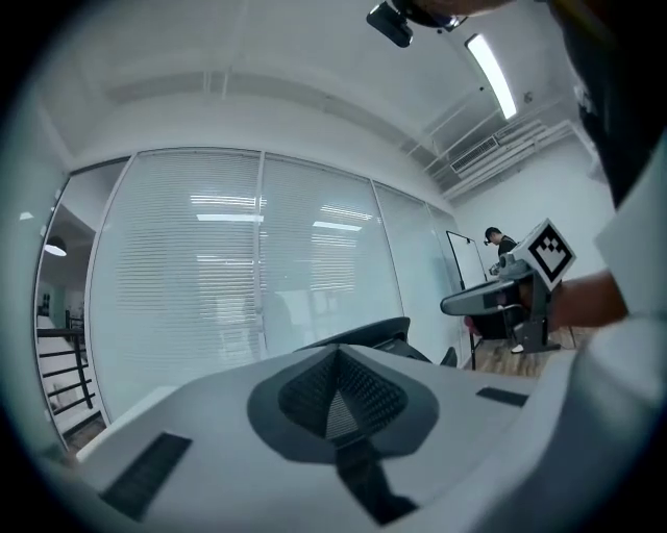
What's the distance from my viewpoint to the spot at pixel (x=350, y=394)? No need to be exact. 8 centimetres
Give the depth of the spot at pixel (x=455, y=247) relative to the camera. No need to be exact. 145 centimetres
Depth estimate for the spot at pixel (x=414, y=198), please. No need to be exact. 185 centimetres
Pick the farther one: the spot at pixel (x=271, y=203) or the spot at pixel (x=413, y=194). the spot at pixel (x=413, y=194)
The spot at pixel (x=229, y=245) vs the spot at pixel (x=302, y=178): is the first one nearer the camera? Answer yes or no. yes
